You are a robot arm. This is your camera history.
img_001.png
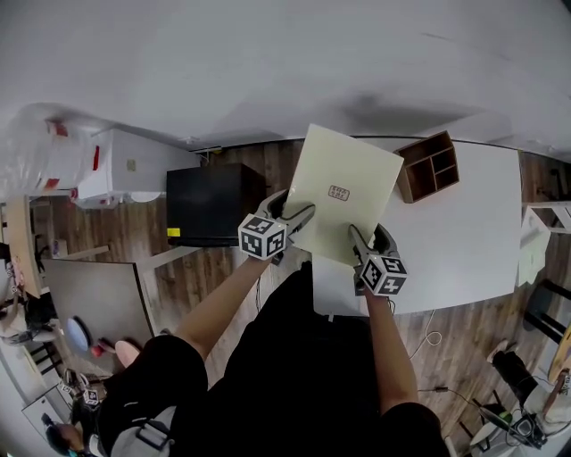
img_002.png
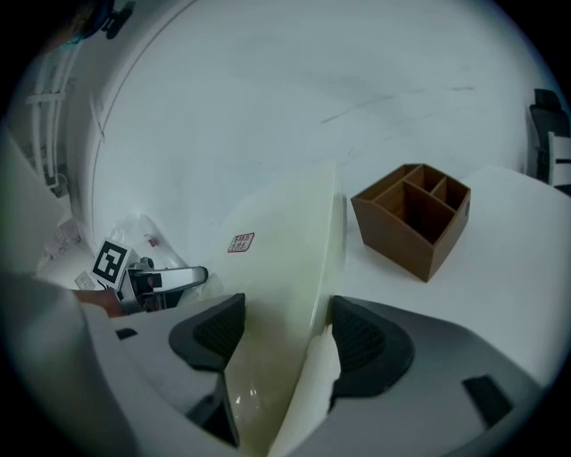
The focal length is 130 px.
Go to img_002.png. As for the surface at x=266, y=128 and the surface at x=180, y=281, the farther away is the surface at x=266, y=128.
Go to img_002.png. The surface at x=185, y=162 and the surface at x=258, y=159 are 36cm apart.
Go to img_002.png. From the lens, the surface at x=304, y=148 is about 45cm away.
